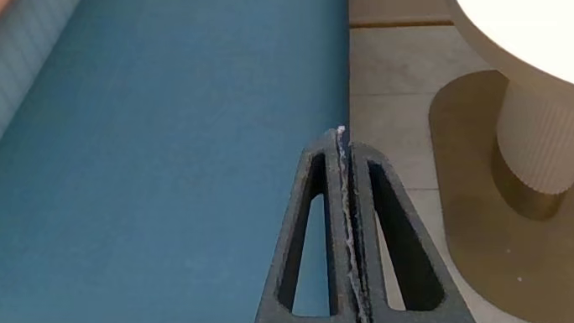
Please report the distance between the lens and the table pedestal @ (545, 145).
100.4 centimetres or so.

Which of the two, point (487, 156) or point (168, 151), is further from the camera?
Point (487, 156) is farther.

Which of point (489, 225) and point (226, 130) is at the greater distance from the camera?
It's point (489, 225).

Need to know if point (44, 170) is further from the camera than point (506, 197). Yes or no?
no

Could you check if point (110, 158) is closer to the camera than 46 centimetres? Yes or no?
no

Between the table pedestal @ (545, 145) and point (110, 158), how far is it?
roughly 75.7 centimetres

